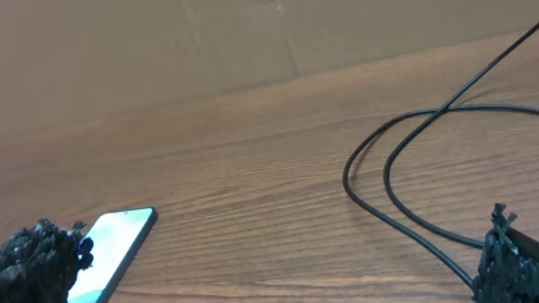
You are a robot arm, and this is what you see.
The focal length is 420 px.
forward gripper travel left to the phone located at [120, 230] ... 26.5cm
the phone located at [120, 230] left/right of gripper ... Left
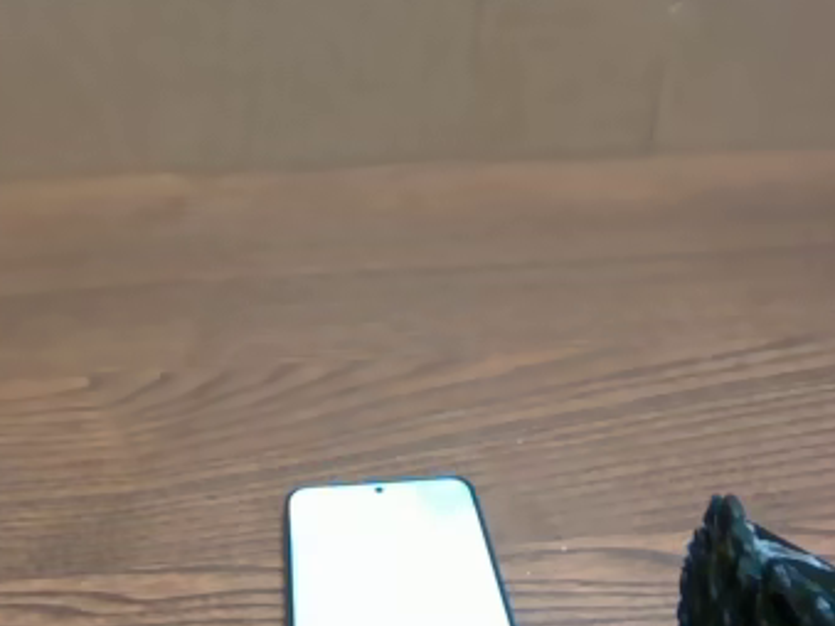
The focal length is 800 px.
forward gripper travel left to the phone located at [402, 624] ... 11.9cm
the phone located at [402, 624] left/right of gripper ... Right
